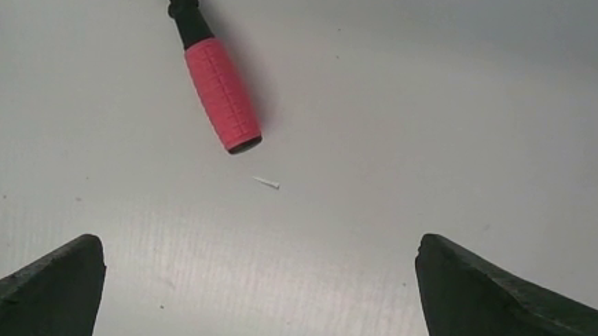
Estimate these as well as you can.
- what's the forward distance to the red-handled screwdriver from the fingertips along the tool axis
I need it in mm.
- 115 mm.
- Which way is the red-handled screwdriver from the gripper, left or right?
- Left.
